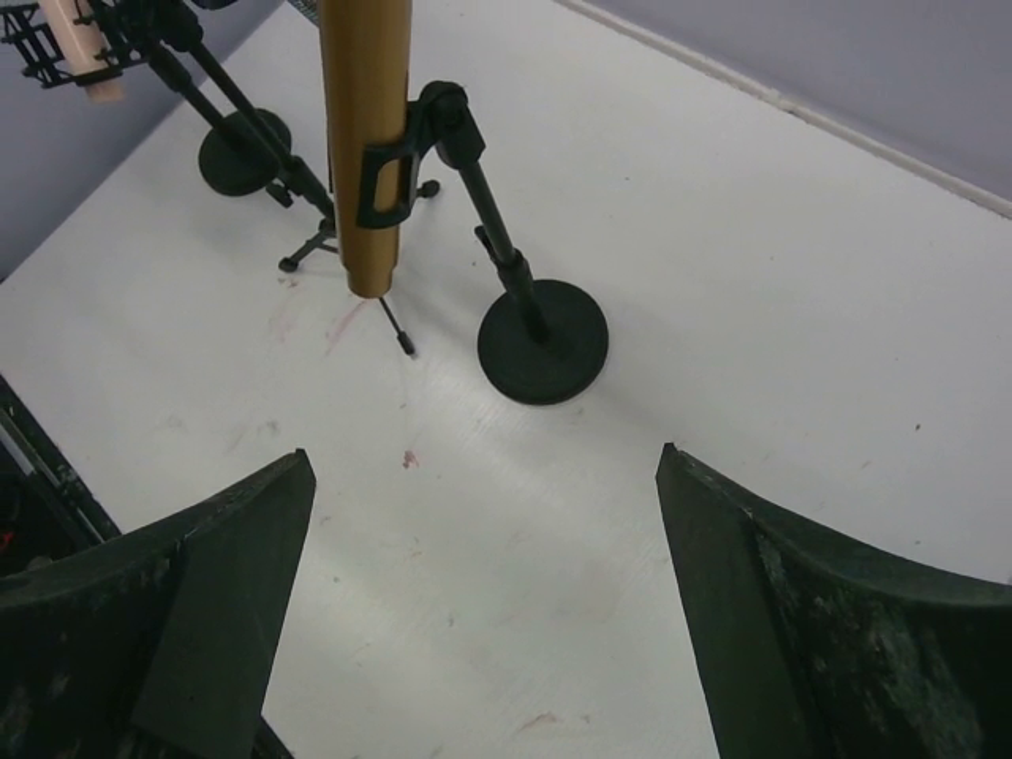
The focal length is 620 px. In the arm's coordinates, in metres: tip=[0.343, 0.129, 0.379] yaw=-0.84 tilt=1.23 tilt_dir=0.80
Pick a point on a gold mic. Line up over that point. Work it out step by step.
Gold mic: pixel (364, 32)
Spot straight below the gripper: (596, 565)
Error right in the image ≈ -0.048 m
Error up in the image ≈ 0.162 m
Image right, in the arm's axes = (cos(yaw), sin(yaw)) = (cos(-0.84), sin(-0.84)) = (0.667, -0.745)
Image up, in the arm's axes = (-sin(yaw), cos(yaw)) = (0.745, 0.667)
Move = error right × image right + error up × image up = -0.048 × (0.667, -0.745) + 0.162 × (0.745, 0.667) = (0.089, 0.144) m
Target = tip + move = (0.343, 0.129) + (0.089, 0.144) = (0.432, 0.273) m
Length of the move = √(0.089² + 0.144²) = 0.169 m
Lined up to begin with (within 0.02 m)? 0.169 ≥ 0.02, so no
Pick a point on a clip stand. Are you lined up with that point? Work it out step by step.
Clip stand: pixel (543, 336)
Spot straight below the gripper: (596, 565)
Error right in the image ≈ -0.033 m
Error up in the image ≈ 0.187 m
Image right, in the arm's axes = (cos(yaw), sin(yaw)) = (cos(-0.84), sin(-0.84)) = (0.667, -0.745)
Image up, in the arm's axes = (-sin(yaw), cos(yaw)) = (0.745, 0.667)
Move = error right × image right + error up × image up = -0.033 × (0.667, -0.745) + 0.187 × (0.745, 0.667) = (0.117, 0.149) m
Target = tip + move = (0.343, 0.129) + (0.117, 0.149) = (0.460, 0.278) m
Length of the move = √(0.117² + 0.149²) = 0.189 m
Lined up (within 0.02 m)? 0.189 ≥ 0.02, so no
